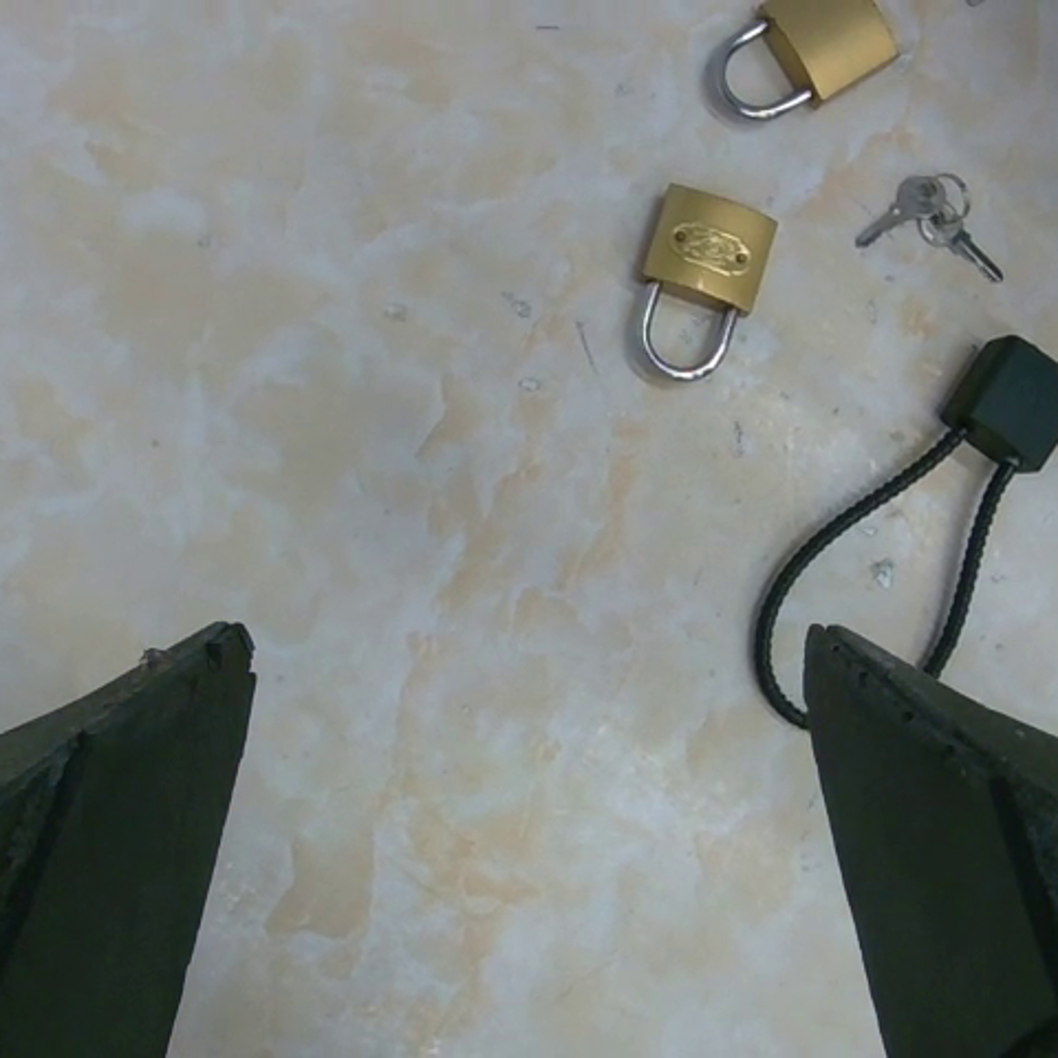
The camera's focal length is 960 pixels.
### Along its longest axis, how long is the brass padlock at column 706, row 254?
Roughly 5.6 cm at its longest.

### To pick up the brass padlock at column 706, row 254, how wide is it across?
Probably around 3.6 cm.

